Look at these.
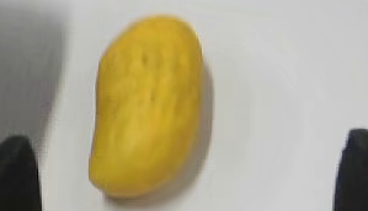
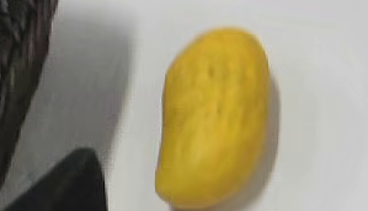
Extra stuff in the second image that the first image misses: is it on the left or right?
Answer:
Left.
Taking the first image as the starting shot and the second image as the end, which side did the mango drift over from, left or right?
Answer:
Left.
